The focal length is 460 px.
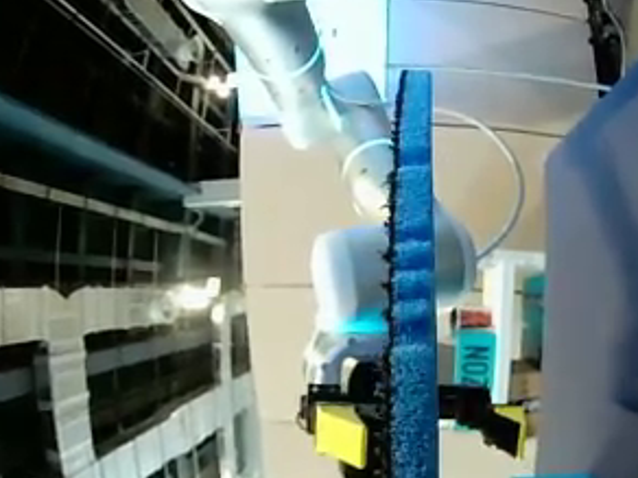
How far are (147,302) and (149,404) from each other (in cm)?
155.4

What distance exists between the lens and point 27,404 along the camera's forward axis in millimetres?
4487

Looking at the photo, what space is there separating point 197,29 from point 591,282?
7755mm

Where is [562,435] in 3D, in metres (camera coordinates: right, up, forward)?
(0.454, -0.359, 0.721)

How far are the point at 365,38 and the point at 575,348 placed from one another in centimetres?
154.9

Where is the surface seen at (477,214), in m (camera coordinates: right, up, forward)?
(0.750, 0.133, 2.141)

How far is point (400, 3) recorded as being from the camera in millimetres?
2271

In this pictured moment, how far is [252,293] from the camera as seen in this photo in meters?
2.367

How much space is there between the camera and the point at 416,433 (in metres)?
0.068

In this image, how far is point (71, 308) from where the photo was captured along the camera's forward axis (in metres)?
5.099

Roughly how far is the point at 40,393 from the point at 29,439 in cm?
56.9

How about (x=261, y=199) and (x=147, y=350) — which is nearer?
(x=261, y=199)

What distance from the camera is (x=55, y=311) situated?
15.931 feet

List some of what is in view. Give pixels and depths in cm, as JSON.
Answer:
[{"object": "insole", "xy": [416, 398], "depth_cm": 7.0}]

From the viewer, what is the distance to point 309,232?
90.52 inches

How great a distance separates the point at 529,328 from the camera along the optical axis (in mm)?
1815

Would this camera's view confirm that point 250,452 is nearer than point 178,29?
No

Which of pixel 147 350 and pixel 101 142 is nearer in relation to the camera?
pixel 101 142
